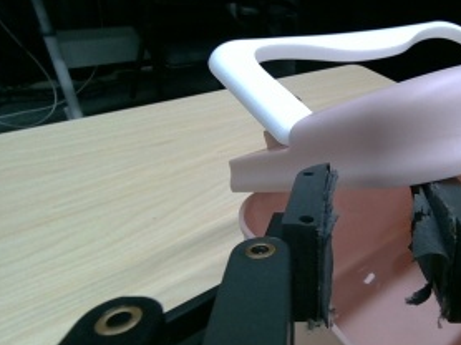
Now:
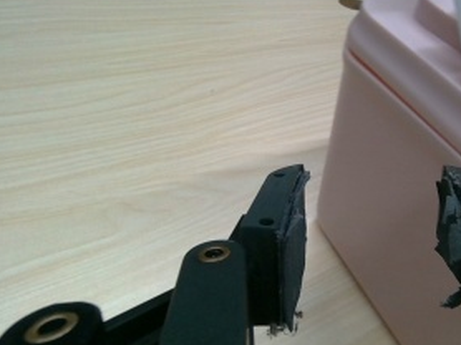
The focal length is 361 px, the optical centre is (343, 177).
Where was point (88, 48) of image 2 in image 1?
[33, 194]
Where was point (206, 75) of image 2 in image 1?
[148, 202]
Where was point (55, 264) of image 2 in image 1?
out of view
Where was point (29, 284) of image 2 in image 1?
out of view
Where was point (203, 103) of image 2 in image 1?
[146, 233]
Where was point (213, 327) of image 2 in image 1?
on the gripper
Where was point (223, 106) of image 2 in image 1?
[165, 233]
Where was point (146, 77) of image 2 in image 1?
[91, 214]
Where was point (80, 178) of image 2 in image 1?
[25, 338]
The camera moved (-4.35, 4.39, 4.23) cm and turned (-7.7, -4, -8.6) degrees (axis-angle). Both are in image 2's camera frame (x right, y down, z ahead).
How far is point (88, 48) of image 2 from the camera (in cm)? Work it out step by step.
Same point in image 1: (33, 194)
Lens distortion: small
Corrected for the turn = (33, 194) rotated by (7.7, 4, 8.6) degrees = (76, 103)
Shift in y = 103 - 48 = 55 px
Pixels from centre = 103 - 177 = -74 px
Depth = (focal length * move down - pixels from centre * move ahead) / shift = (361 * 4.39 - (-74) * 4.23) / 55 = (1584.79 - (-313.02)) / 55 = 1897.81 / 55 = 34.5 cm
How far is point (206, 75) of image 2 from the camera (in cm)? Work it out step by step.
Same point in image 1: (148, 202)
Lens distortion: small
Corrected for the turn = (148, 202) rotated by (7.7, 4, 8.6) degrees = (181, 127)
Shift in y = 127 - 75 = 52 px
Pixels from centre = 127 - 177 = -50 px
Depth = (focal length * move down - pixels from centre * move ahead) / shift = (361 * 4.39 - (-50) * 4.23) / 52 = (1584.79 - (-211.5)) / 52 = 1796.29 / 52 = 34.5 cm
